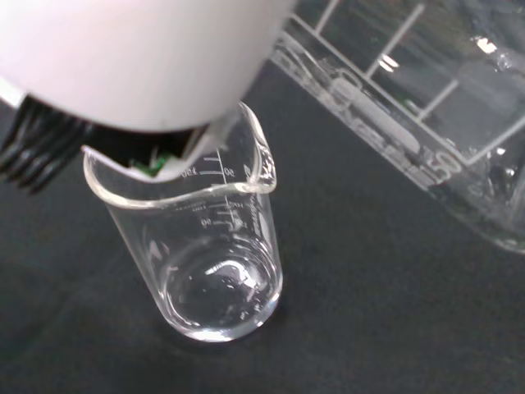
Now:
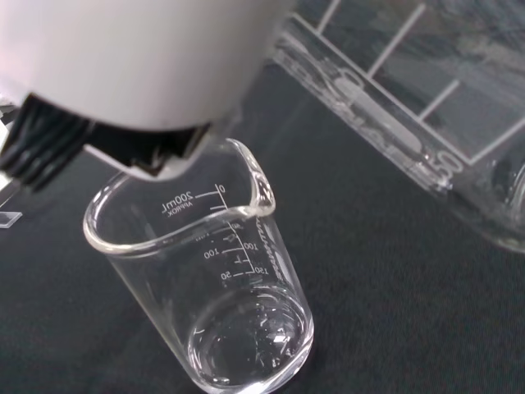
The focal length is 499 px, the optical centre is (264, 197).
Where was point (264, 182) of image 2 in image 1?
[268, 157]
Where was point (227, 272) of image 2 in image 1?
[208, 219]
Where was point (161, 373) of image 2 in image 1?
[131, 302]
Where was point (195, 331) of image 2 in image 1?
[169, 268]
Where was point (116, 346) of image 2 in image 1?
[88, 268]
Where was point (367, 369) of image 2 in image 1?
[324, 333]
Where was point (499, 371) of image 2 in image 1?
[441, 355]
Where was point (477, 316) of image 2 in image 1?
[431, 301]
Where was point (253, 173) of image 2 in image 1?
[259, 147]
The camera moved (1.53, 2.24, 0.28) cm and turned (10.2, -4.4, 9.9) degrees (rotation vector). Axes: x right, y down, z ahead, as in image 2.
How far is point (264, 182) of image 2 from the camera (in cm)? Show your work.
In image 1: (268, 157)
Lens distortion: small
Without the rotation = (268, 157) rotated by (-10.2, 4.4, -9.9) degrees = (307, 242)
Disparity in y = 242 − 182 = 60 px
Pixels from centre = 242 − 197 = 45 px
Depth = (focal length × move down − pixels from centre × move ahead) ÷ disparity = (499 × 2.24 − 45 × 0.28) ÷ 60 = (1117.76 − 12.6) ÷ 60 = 1105.16 ÷ 60 = 18.4 cm
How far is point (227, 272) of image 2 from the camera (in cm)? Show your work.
In image 1: (208, 219)
Lens distortion: small
Without the rotation = (208, 219) rotated by (-10.2, 4.4, -9.9) degrees = (258, 315)
Disparity in y = 315 − 272 = 43 px
Pixels from centre = 315 − 197 = 118 px
Depth = (focal length × move down − pixels from centre × move ahead) ÷ disparity = (499 × 2.24 − 118 × 0.28) ÷ 43 = (1117.76 − 33.04) ÷ 43 = 1084.72 ÷ 43 = 25.2 cm
